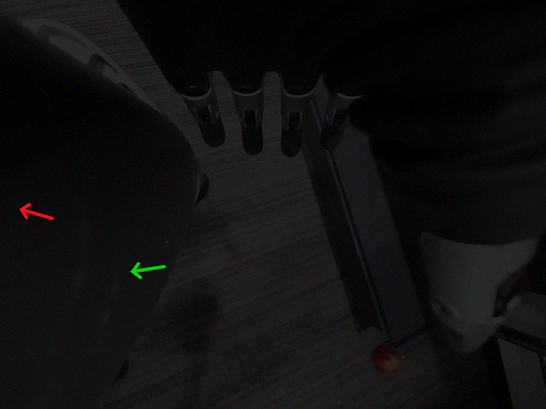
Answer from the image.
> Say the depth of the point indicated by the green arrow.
10.7 cm
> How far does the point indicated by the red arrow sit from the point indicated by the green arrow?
5.2 cm
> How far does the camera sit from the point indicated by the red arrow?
6.2 cm
